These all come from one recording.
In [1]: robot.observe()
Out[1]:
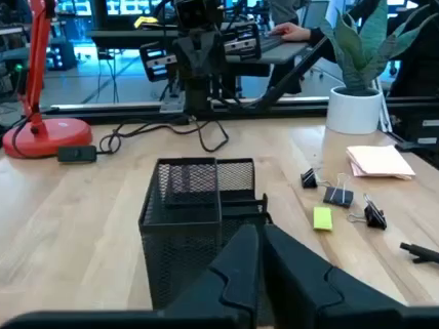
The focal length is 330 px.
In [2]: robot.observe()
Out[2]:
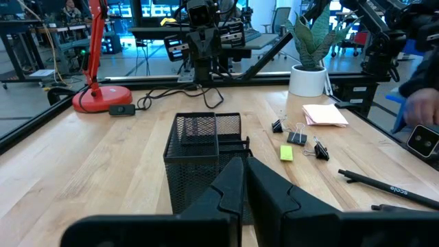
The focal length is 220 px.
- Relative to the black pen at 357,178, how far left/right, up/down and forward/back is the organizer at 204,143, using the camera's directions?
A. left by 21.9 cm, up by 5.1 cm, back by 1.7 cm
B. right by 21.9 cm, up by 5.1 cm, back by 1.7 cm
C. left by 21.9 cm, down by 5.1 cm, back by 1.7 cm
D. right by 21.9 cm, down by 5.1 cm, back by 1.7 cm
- A
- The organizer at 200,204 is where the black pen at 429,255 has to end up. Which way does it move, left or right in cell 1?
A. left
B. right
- A
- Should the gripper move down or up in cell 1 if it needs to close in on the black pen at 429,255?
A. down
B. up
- A
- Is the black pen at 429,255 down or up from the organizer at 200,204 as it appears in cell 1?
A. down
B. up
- A
